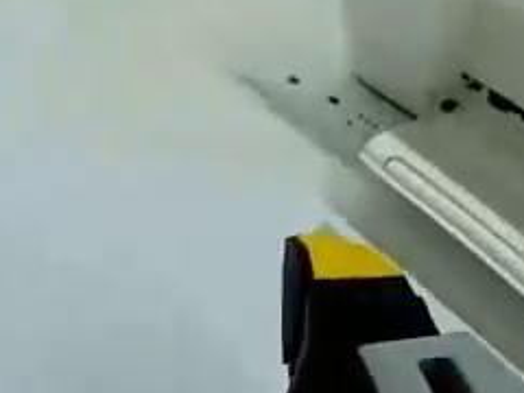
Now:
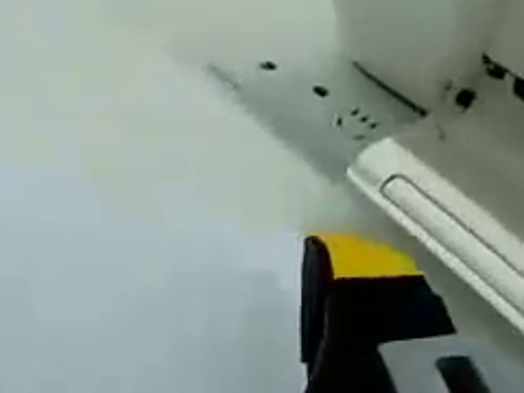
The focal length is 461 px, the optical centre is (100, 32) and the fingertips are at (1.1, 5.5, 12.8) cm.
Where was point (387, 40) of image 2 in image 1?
[387, 60]
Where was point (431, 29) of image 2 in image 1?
[423, 54]
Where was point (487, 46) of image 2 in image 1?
[467, 66]
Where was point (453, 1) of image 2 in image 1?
[435, 29]
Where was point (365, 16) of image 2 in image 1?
[369, 39]
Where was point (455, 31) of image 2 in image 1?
[442, 56]
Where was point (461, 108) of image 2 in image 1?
[445, 112]
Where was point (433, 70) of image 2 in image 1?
[423, 85]
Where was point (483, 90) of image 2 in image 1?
[463, 99]
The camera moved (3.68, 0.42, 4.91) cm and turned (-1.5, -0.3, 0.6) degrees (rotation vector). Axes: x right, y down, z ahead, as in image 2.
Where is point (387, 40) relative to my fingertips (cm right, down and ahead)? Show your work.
In image 1: (387, 60)
Lens distortion: too large to triangulate
Depth: about 20.8 cm
Right of the camera: about 15.1 cm
Down from the camera: about 0.4 cm
From the fingertips = (right, down, depth) - fingertips = (15.1, 0.4, 20.8) - (1.1, 5.5, 12.8) = (14.0, -5.1, 8.0) cm
Would closing now pinch that exact spot? no
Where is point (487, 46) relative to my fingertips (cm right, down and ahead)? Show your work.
In image 1: (467, 66)
Lens distortion: too large to triangulate
Depth: about 16.9 cm
Right of the camera: about 19.3 cm
Down from the camera: about 0.7 cm
From the fingertips = (right, down, depth) - fingertips = (19.3, 0.7, 16.9) - (1.1, 5.5, 12.8) = (18.2, -4.8, 4.1) cm
Would closing now pinch that exact spot? no
